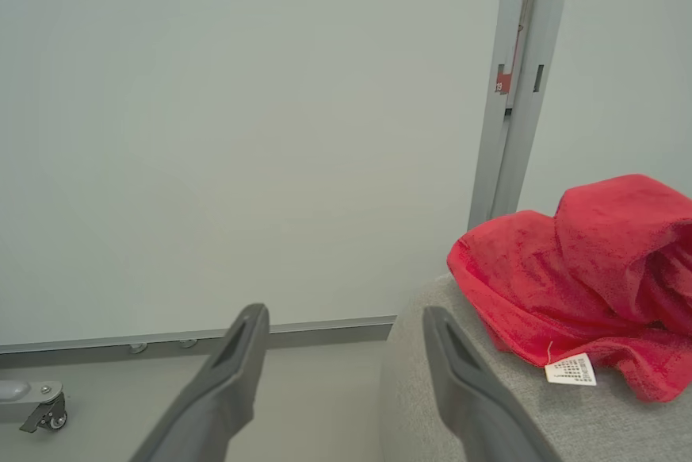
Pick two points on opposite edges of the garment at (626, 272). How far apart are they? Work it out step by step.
True size: about 13.5 cm
Endpoints: (593, 184), (674, 396)
Size in the image = sqrt((674 - 593)^2 + (396 - 184)^2) = 227 px
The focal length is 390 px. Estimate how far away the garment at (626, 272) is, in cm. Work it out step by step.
Distance = focal length * true size / size in the image = 390 * 13.5 / 227 = 23.2 cm
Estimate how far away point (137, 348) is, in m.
0.82
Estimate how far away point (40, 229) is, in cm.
62.0
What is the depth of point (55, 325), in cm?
72.6
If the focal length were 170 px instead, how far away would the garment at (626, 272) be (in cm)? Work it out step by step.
Distance = focal length * true size / size in the image = 170 * 13.5 / 227 = 10.1 cm
